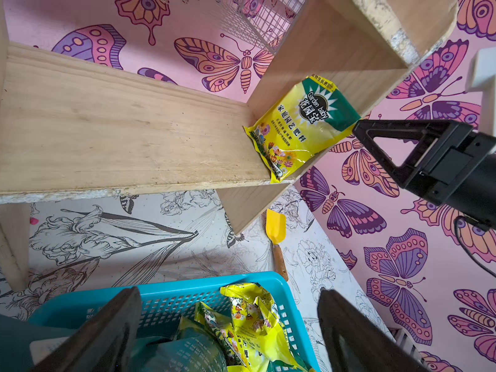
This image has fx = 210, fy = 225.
The blue basket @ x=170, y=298 sits 21.5 centimeters from the gripper's fingertips.
